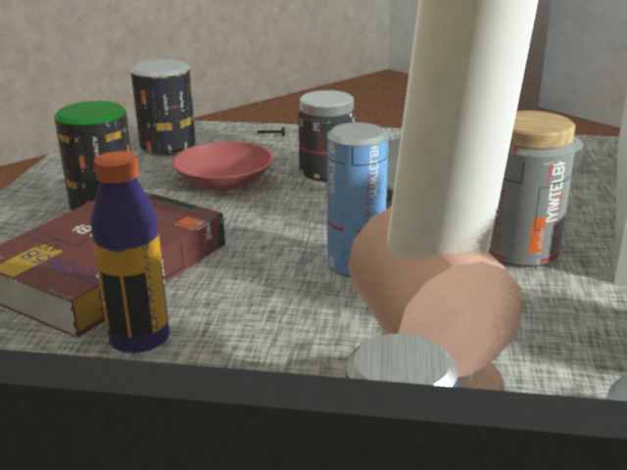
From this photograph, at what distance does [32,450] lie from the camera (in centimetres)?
29.4

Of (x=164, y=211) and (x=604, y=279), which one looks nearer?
(x=604, y=279)

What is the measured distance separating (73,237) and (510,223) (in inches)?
15.78

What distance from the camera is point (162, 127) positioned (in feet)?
3.185

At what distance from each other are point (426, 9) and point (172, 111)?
61.2cm

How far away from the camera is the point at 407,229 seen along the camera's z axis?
1.464 ft

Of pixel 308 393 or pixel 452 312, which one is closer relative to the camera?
pixel 308 393

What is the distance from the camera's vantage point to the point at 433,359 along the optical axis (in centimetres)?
36.4

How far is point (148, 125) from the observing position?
97.3 centimetres

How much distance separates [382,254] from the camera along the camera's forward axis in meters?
0.472

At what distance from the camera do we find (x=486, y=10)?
38.4 cm

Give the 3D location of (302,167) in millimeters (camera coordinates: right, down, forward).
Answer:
(-13, -80, 915)

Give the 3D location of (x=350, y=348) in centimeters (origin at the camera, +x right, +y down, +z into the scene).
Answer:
(2.9, 8.9, 60.5)

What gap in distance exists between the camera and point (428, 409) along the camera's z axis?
265 mm

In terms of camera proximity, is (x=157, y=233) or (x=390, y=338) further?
(x=157, y=233)

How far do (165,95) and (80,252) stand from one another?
0.333 m

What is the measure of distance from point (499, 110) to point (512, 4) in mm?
55
